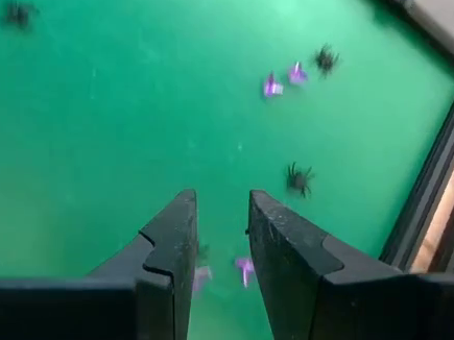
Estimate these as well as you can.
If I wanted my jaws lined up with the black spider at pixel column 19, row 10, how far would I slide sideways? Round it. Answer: 17 cm to the left
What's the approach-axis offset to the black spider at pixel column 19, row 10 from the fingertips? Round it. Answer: 23 cm
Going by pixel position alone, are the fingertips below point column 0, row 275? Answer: no
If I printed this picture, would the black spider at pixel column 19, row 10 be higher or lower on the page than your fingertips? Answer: higher
